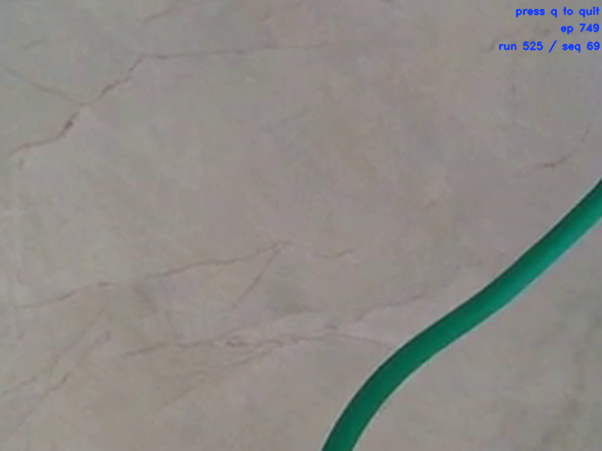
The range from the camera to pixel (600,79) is 0.484 m.
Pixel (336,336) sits 0.311 m from the camera.
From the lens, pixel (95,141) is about 0.291 m away.
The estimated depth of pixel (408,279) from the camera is 0.342 m.
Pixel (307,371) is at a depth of 0.298 m.
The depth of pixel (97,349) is 0.260 m.
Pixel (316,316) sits 0.310 m from the camera.
